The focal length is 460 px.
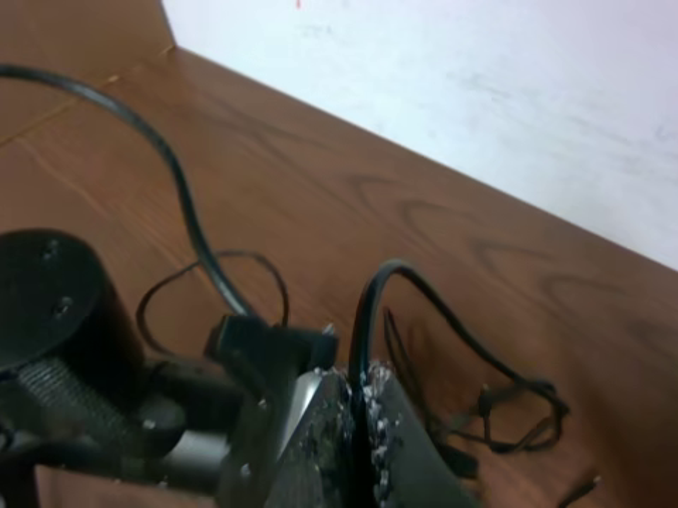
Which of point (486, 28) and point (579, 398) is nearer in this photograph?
point (579, 398)

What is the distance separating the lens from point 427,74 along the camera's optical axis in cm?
58.7

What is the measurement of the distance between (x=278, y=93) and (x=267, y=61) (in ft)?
0.184

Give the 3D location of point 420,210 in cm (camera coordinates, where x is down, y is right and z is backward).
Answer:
(-5.9, 11.2, -62.5)

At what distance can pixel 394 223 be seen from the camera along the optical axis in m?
0.614

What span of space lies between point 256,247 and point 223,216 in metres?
0.077

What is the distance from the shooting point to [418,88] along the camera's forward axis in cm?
60.9

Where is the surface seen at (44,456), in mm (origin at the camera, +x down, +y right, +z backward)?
(84, -121, -191)

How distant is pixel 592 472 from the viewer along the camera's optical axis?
0.417 meters

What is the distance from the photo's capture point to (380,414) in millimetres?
78

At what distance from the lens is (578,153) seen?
522 mm

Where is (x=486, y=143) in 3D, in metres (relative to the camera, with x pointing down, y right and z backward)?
(-0.147, 0.195, -0.599)

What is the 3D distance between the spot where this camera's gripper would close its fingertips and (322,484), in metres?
0.037

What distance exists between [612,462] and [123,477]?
42.6 cm

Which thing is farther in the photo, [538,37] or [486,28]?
[486,28]

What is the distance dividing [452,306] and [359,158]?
11.11 inches

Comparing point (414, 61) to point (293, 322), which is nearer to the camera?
point (293, 322)

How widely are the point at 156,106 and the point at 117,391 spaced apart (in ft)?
2.443

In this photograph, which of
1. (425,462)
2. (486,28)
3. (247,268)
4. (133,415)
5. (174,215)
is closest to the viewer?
(425,462)

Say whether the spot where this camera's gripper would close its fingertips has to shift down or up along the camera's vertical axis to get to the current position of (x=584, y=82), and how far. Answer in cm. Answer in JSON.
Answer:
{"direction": "up", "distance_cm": 21.3}

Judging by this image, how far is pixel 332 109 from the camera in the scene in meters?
0.754

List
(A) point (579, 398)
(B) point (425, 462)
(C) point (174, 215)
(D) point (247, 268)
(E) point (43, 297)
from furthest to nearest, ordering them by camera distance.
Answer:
(C) point (174, 215) > (D) point (247, 268) > (A) point (579, 398) > (E) point (43, 297) > (B) point (425, 462)

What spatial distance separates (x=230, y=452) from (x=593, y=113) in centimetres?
49.1

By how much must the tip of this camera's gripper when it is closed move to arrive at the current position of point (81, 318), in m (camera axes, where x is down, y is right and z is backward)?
(-0.014, -0.084, -0.052)

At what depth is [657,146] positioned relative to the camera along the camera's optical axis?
0.460 metres

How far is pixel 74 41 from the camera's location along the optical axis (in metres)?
0.780

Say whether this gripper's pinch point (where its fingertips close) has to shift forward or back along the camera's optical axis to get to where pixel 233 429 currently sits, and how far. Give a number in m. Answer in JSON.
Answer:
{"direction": "forward", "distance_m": 0.101}
